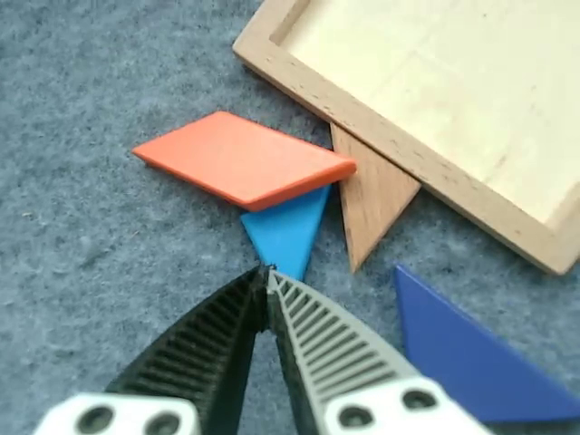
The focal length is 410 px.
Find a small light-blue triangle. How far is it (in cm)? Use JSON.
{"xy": [288, 231], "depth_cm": 12.5}
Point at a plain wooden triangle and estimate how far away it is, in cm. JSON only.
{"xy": [372, 194], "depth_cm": 12.0}
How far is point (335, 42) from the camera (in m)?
0.13
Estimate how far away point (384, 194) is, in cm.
12.0
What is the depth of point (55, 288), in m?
0.14
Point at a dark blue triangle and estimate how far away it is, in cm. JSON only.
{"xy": [462, 348], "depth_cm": 11.4}
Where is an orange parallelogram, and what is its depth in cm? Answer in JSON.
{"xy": [240, 159], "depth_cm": 12.2}
